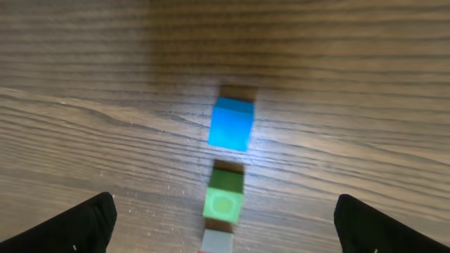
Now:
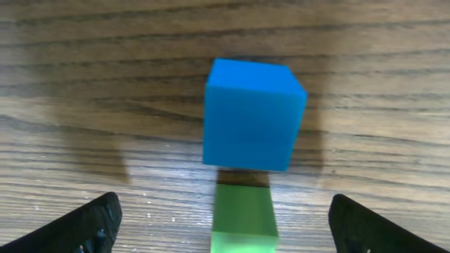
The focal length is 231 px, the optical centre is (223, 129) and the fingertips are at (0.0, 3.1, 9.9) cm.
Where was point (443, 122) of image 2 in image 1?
[338, 142]
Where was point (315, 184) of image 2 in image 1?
[271, 175]
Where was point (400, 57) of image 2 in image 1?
[310, 105]
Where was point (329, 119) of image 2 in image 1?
[276, 134]
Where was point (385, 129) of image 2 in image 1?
[308, 143]
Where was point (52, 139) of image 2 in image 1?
[126, 131]
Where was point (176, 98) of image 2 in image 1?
[197, 114]
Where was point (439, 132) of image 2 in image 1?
[338, 148]
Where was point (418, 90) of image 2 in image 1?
[321, 123]
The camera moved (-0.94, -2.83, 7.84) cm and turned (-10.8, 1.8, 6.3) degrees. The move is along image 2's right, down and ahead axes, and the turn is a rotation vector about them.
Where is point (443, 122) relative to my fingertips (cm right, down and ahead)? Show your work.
Match in image 1: (338, 142)
Lens distortion: small
Corrected for the turn = (338, 142) rotated by (10.8, -1.8, -6.3) degrees = (329, 86)
Disparity in x = 329 − 443 = -114 px
Pixels from centre = 329 − 223 = 106 px
Depth = (focal length × move right − pixels from centre × move ahead) ÷ disparity = (231 × (-0.94) − 106 × 7.84) ÷ (-114) = (-217.14 − 831.04) ÷ (-114) = -1048.18 ÷ (-114) = 9.2 cm
Right of the camera = (x − centre x) × depth ÷ focal length = (443 − 223) × 9.2 ÷ 231 = 8.8 cm
Down from the camera = (y − centre y) × depth ÷ focal length = (122 − 129) × 9.2 ÷ 231 = -0.3 cm
From the fingertips = (right, down, depth) − fingertips = (8.8, -0.3, 9.2) − (0.0, 3.1, 9.9) = (8.8, -3.4, -0.7) cm
Between the fingers? no
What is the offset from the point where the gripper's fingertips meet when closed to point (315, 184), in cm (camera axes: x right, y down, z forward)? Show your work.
Match in image 1: (271, 175)
Lens distortion: small
Corrected for the turn = (271, 175) rotated by (10.8, -1.8, -6.3) degrees = (265, 126)
Disparity in y = 126 − 184 = -58 px
Pixels from centre = 126 − 129 = -3 px
Depth = (focal length × move down − pixels from centre × move ahead) ÷ disparity = (231 × (-2.83) − (-3) × 7.84) ÷ (-58) = (-653.73 − (-23.52)) ÷ (-58) = -630.21 ÷ (-58) = 10.9 cm
Right of the camera = (x − centre x) × depth ÷ focal length = (315 − 223) × 10.9 ÷ 231 = 4.3 cm
Down from the camera = (y − centre y) × depth ÷ focal length = (184 − 129) × 10.9 ÷ 231 = 2.6 cm
From the fingertips = (right, down, depth) − fingertips = (4.3, 2.6, 10.9) − (0.0, 3.1, 9.9) = (4.3, -0.5, 1.0) cm
Between the fingers? maybe
